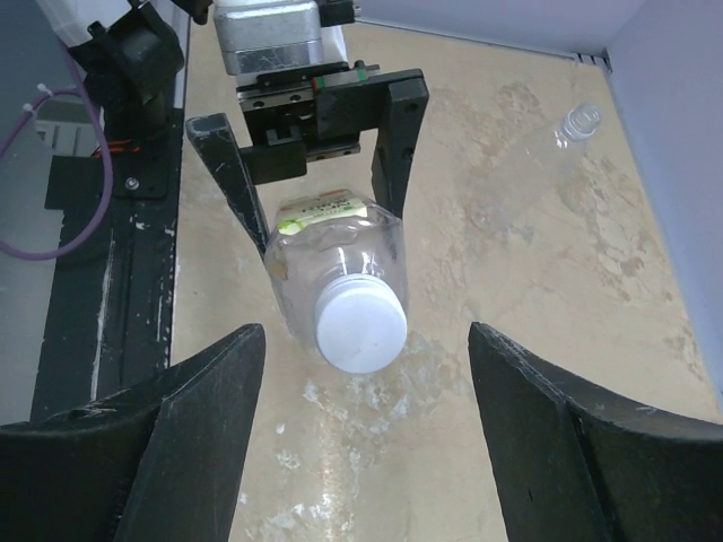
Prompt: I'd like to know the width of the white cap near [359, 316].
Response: 3.7 cm

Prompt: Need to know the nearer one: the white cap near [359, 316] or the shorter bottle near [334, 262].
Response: the white cap

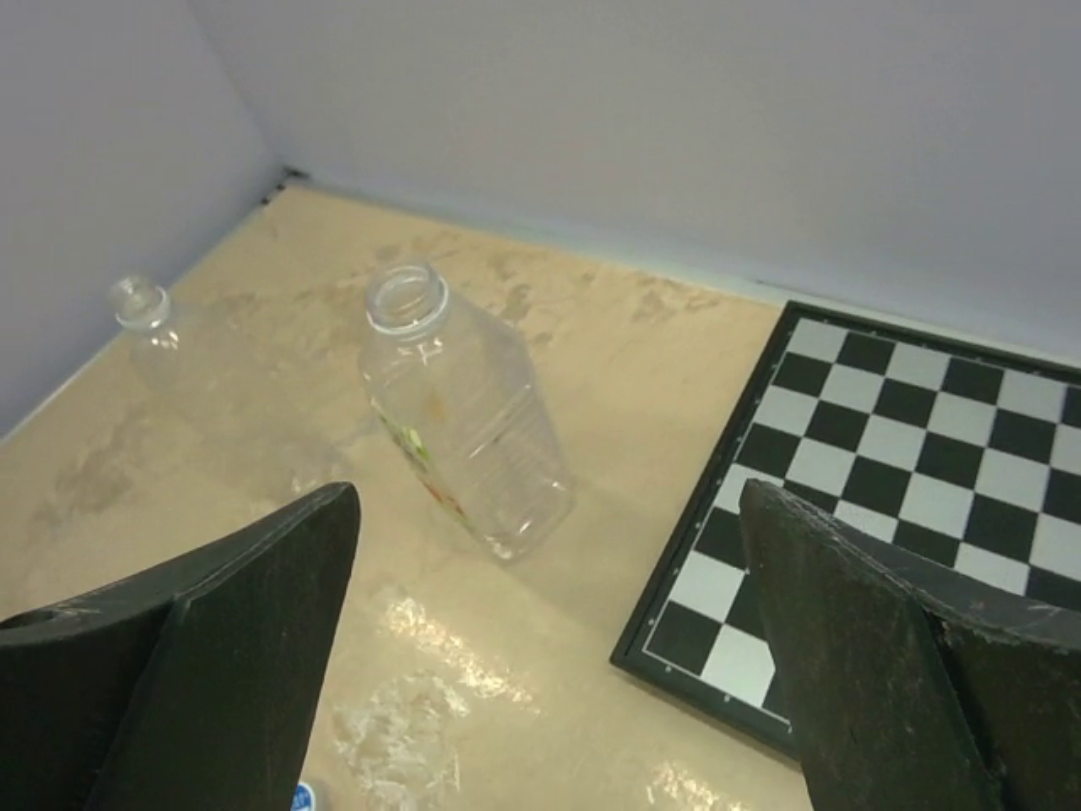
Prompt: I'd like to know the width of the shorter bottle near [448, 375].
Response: 8.3 cm

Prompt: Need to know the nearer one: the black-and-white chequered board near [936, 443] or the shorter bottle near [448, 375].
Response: the shorter bottle

